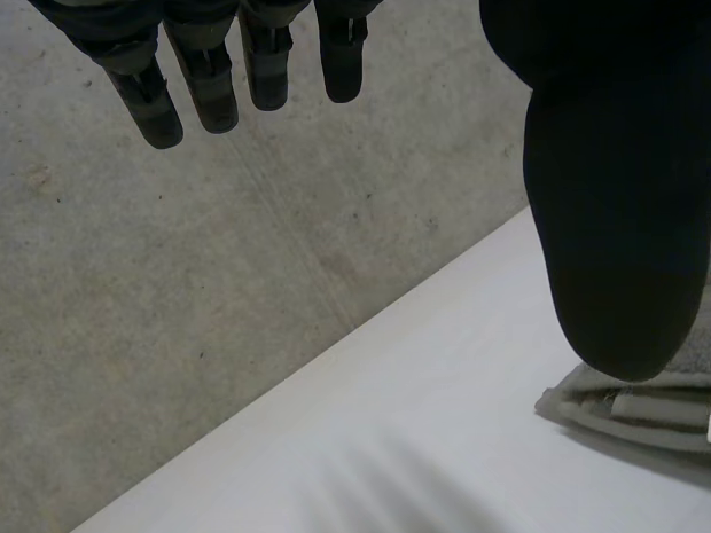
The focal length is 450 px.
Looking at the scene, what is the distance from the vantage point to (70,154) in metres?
0.57

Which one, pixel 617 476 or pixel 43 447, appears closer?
pixel 617 476

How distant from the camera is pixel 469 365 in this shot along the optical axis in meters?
0.44

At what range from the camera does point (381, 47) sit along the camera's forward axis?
696 mm

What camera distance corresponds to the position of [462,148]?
0.75m

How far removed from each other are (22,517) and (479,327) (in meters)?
0.63

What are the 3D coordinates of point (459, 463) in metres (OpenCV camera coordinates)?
(0.078, 0.149, 0.336)

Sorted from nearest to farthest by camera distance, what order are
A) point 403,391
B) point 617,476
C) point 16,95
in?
point 617,476 → point 403,391 → point 16,95

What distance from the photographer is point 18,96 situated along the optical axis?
1.804ft

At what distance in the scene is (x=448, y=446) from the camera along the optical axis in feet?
1.17

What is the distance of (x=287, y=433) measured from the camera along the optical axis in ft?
1.61

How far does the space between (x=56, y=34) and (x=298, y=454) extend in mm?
580

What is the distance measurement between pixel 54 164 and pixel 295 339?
0.39 metres

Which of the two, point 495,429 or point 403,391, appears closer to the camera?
point 495,429

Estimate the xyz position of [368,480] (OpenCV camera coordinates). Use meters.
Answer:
(0.011, 0.176, 0.366)

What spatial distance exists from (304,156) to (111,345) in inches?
14.70

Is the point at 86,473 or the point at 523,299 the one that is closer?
the point at 523,299

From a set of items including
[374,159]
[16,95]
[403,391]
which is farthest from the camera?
[374,159]

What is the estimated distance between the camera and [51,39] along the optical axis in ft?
1.83

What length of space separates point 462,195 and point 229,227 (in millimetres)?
381

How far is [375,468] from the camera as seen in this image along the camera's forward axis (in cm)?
37.6

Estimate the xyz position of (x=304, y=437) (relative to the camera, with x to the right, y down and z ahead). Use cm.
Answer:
(-5.3, 17.9, 46.8)

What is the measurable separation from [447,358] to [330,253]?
284 mm
